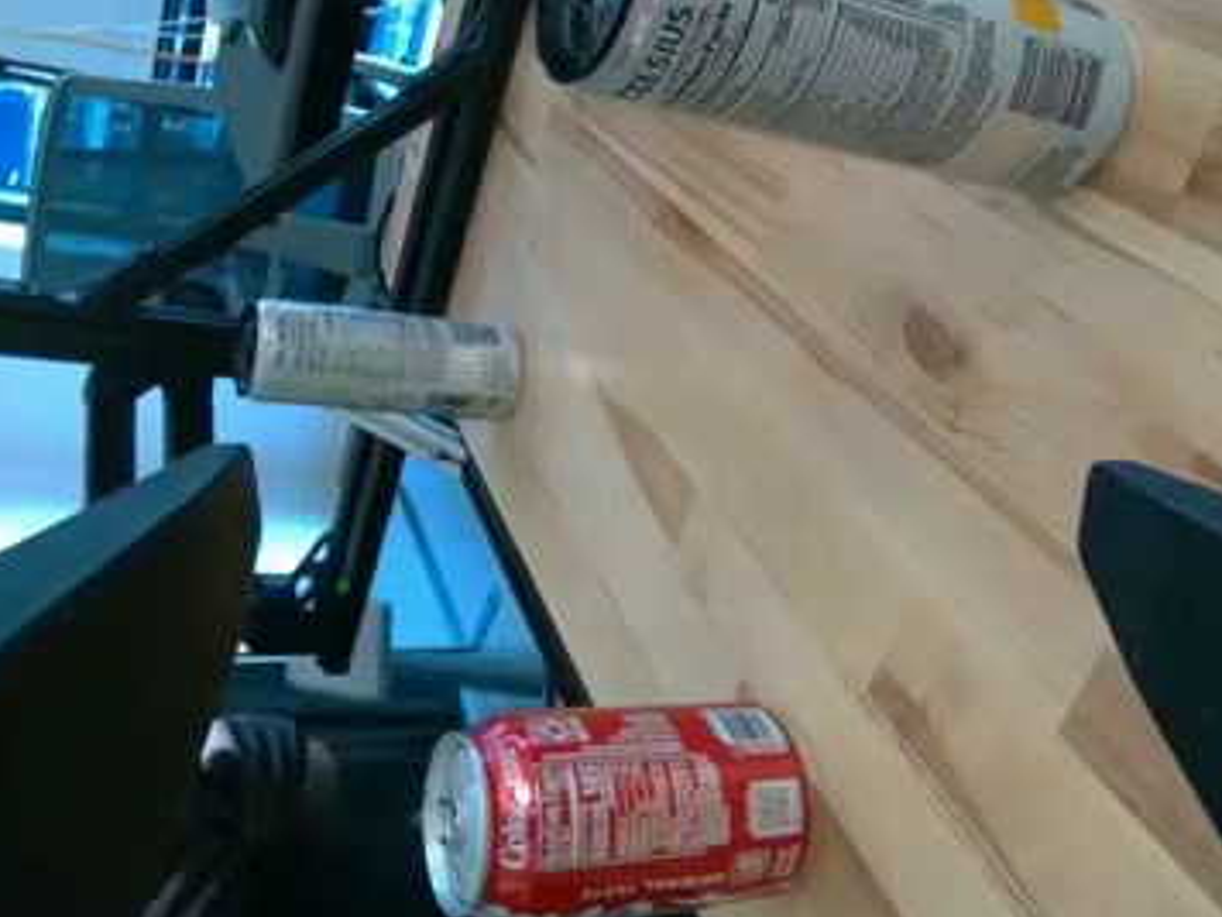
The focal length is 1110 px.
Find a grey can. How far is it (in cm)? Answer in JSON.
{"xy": [320, 355], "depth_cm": 63.0}
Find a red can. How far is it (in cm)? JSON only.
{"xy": [612, 812], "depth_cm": 34.8}
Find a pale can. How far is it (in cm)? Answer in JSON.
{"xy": [743, 12], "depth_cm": 24.9}
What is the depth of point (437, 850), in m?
0.37
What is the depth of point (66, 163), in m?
2.58
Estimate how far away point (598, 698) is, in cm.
53.4
